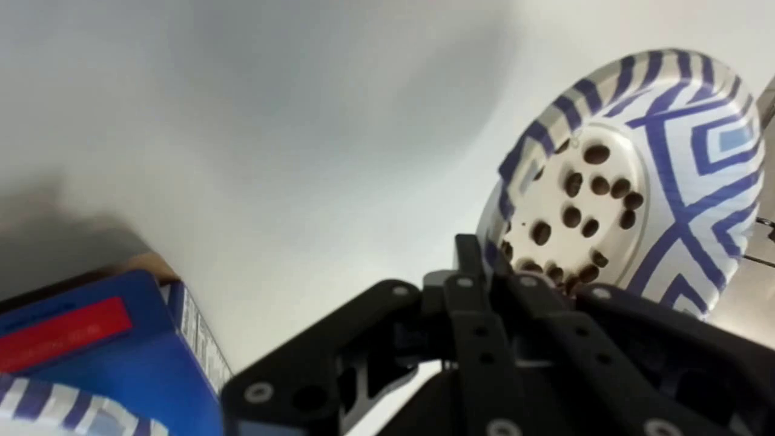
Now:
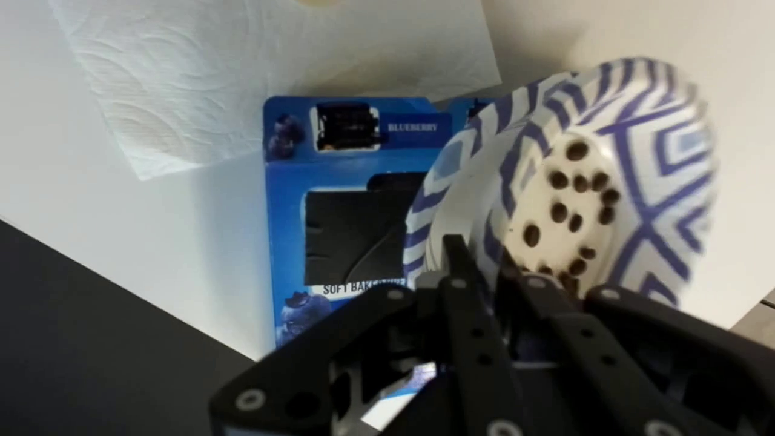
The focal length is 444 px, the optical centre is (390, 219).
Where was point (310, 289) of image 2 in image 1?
out of view
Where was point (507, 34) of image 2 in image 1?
out of view
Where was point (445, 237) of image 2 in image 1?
moved
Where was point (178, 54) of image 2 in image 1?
out of view
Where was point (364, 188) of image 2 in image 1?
out of view
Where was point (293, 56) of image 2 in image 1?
out of view
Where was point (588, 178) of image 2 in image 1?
moved
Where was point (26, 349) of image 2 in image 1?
out of view
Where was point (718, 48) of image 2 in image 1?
[326, 110]
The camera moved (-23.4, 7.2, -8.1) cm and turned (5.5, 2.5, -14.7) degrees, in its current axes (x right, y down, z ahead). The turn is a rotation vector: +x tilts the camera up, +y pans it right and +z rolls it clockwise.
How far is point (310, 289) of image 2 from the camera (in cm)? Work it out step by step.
Same point in image 1: out of view, so can't triangulate
Estimated depth ≈ 20.9 cm
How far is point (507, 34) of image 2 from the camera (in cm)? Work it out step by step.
Same point in image 1: out of view, so can't triangulate
Estimated depth ≈ 23.5 cm
